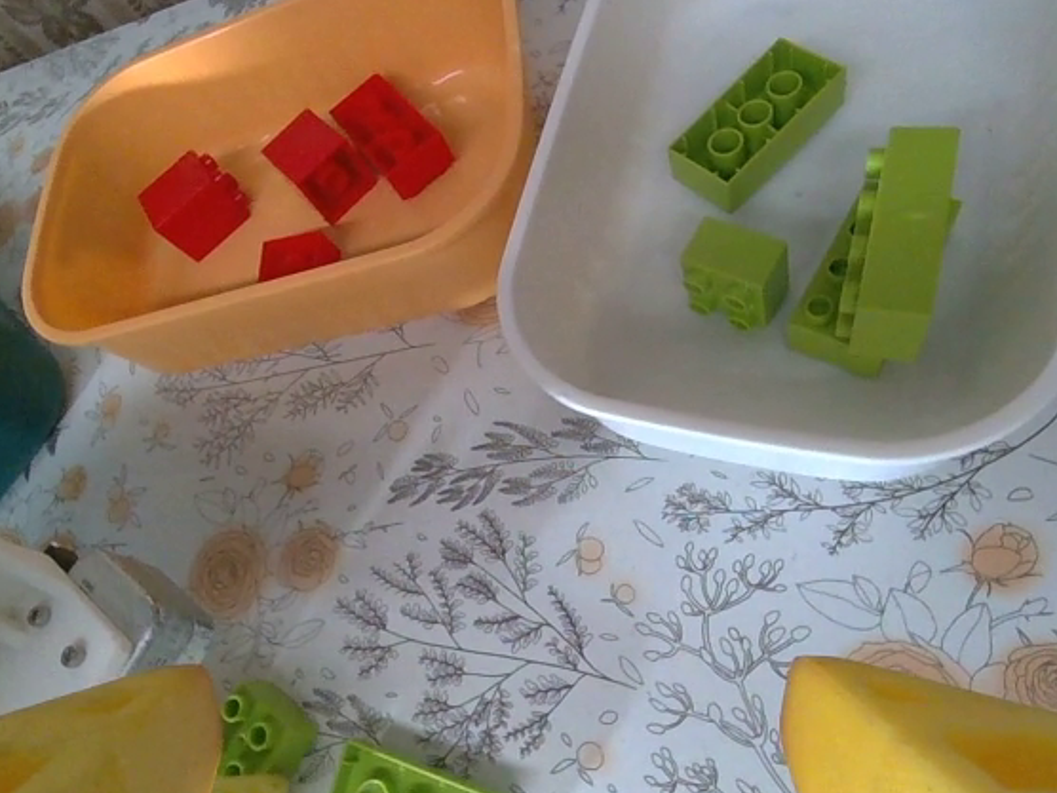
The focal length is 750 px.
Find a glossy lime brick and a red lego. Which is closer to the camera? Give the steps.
Glossy lime brick: at (793, 90), depth ≈ 28.0 cm
Red lego: at (396, 137), depth ≈ 34.6 cm
Compare the depths: 28.0 < 34.6
Closer: glossy lime brick
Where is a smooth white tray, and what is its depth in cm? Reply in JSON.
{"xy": [974, 46], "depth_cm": 28.3}
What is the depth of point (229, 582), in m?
0.32
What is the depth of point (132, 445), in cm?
37.1
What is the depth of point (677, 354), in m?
0.28
